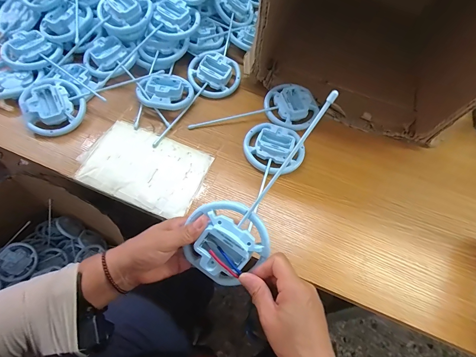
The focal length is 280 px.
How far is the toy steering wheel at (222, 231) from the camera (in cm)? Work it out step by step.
Edges: (189, 223), (337, 90)
Real size: about 22.1 cm
Size in the image = sqrt((337 - 189)^2 + (223 - 90)^2) = 199 px
Distance = focal length * real size / size in the image = 280 * 22.1 / 199 = 31.1 cm
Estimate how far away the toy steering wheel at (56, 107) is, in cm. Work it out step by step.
Edges: (19, 107), (87, 107)
Real size: about 12.2 cm
Size in the image = 87 - 19 = 68 px
Distance = focal length * real size / size in the image = 280 * 12.2 / 68 = 50.2 cm
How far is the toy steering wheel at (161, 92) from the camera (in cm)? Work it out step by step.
Edges: (135, 88), (194, 95)
Real size: about 11.0 cm
Size in the image = sqrt((194 - 135)^2 + (95 - 88)^2) = 59 px
Distance = focal length * real size / size in the image = 280 * 11.0 / 59 = 52.2 cm
